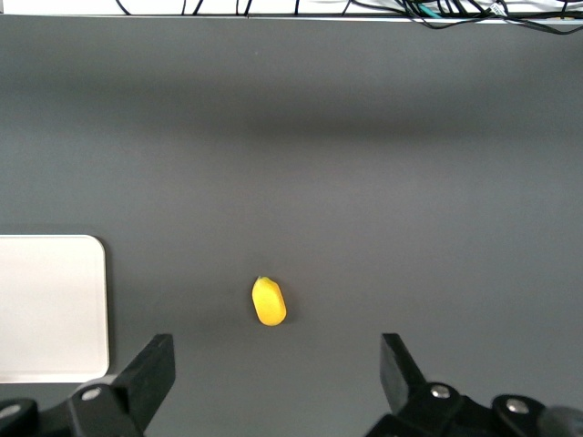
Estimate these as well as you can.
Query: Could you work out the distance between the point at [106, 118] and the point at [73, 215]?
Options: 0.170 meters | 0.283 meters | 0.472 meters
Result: 0.170 meters
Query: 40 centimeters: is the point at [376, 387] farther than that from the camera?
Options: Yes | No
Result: Yes
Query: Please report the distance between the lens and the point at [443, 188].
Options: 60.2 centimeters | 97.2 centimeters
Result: 60.2 centimeters
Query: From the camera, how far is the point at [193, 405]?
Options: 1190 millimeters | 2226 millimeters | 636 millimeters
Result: 636 millimeters
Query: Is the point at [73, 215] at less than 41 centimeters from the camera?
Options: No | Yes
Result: No
